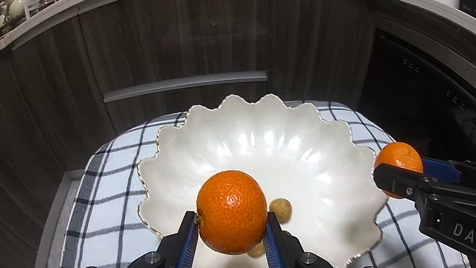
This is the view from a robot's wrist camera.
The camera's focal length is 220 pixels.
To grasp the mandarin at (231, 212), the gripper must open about 3.5 centimeters.
